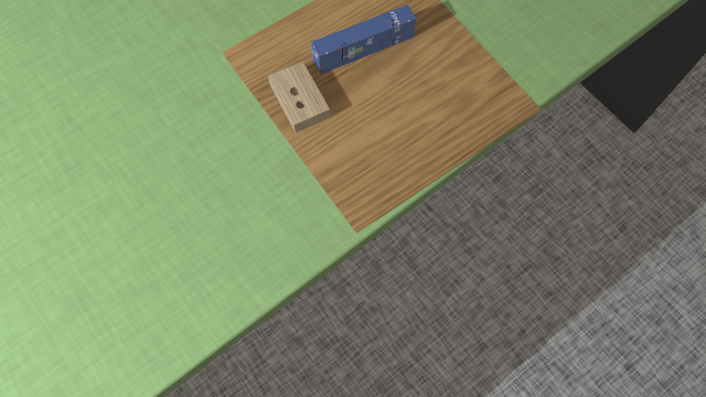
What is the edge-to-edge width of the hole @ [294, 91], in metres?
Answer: 0.012 m.
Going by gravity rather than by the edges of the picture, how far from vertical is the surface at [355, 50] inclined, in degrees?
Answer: 0 deg.
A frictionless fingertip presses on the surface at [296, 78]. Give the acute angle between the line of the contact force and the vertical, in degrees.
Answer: 0 deg.
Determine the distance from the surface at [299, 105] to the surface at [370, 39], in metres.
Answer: 0.120 m.
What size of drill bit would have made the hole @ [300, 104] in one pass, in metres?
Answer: 0.011 m.
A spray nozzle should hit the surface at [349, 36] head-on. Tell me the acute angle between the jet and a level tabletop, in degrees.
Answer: 89 deg.
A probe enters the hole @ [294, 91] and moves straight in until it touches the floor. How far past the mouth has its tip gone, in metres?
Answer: 0.006 m.
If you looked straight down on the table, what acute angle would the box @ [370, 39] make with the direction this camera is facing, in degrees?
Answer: 64 deg.
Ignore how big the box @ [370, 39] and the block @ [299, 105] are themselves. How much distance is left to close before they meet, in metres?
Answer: 0.016 m.
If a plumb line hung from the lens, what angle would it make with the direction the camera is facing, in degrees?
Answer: 22 deg.
